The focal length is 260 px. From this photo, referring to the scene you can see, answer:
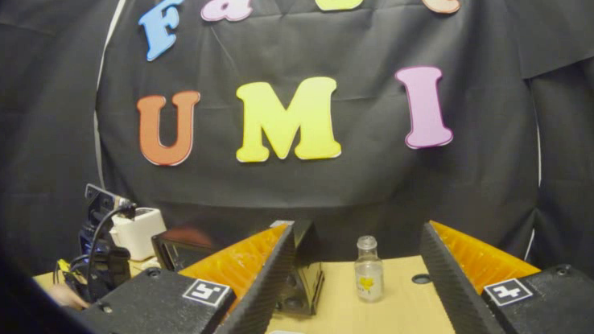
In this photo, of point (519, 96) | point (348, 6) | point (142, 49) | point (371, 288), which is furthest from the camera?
point (142, 49)

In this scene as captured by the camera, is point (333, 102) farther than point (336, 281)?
Yes

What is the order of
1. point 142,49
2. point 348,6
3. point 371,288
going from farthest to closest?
point 142,49 → point 348,6 → point 371,288

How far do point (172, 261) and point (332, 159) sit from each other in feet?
1.974

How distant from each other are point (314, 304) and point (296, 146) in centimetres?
55.7

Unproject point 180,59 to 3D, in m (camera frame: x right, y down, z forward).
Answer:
(-0.502, -0.455, 0.893)

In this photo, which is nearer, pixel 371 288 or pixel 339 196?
pixel 371 288

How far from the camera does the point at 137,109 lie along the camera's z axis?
0.929 m

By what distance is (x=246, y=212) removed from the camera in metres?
0.890

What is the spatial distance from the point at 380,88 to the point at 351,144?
0.762 ft

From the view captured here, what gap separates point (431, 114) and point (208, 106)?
78.7 centimetres

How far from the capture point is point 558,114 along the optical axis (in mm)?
473

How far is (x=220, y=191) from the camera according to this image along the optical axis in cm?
90.7

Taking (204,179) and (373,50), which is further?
(204,179)

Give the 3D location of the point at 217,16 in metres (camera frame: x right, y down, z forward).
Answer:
(-0.372, -0.670, 0.864)

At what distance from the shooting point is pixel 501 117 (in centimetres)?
65.6

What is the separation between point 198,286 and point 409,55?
3.019 ft

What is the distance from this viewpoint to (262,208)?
880 millimetres

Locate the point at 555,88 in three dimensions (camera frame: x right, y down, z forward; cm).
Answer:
(79.5, -24.5, 45.8)

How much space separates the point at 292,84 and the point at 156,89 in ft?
1.924

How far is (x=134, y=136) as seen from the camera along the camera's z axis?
3.067 feet

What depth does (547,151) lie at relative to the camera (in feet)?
1.794

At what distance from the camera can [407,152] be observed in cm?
76.8
